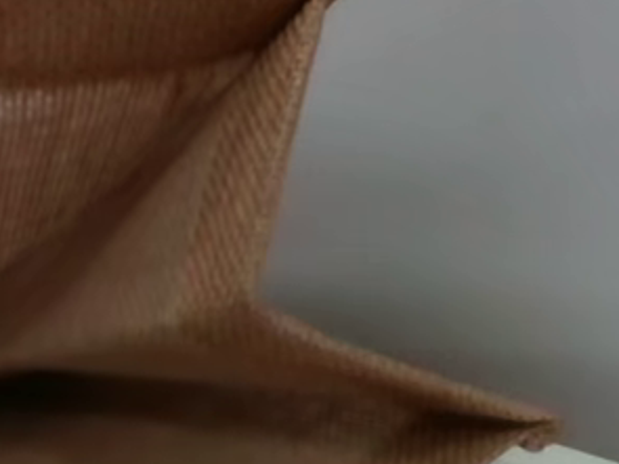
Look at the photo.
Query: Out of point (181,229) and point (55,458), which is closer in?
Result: point (181,229)
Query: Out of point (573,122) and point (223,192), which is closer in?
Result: point (223,192)
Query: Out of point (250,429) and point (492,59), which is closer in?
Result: point (250,429)
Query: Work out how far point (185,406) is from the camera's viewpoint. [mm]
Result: 303 mm
